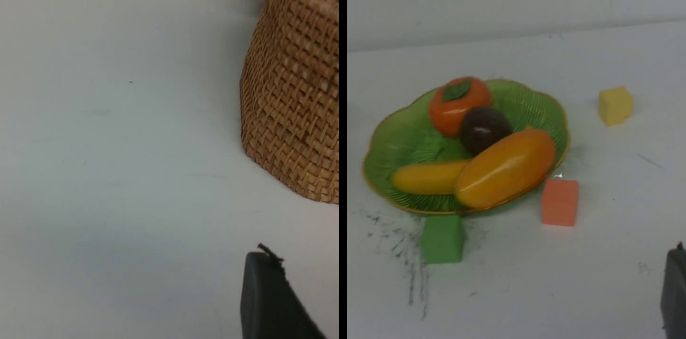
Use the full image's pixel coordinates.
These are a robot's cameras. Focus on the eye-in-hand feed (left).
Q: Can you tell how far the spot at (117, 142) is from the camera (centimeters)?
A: 30 cm from the camera.
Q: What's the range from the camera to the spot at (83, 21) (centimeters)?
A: The depth is 42 cm.
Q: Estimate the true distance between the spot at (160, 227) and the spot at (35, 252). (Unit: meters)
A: approx 0.07 m
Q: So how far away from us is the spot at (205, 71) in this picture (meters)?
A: It's 0.38 m away.
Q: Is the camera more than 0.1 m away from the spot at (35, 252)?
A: yes
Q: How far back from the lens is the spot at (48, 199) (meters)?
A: That's 0.25 m.
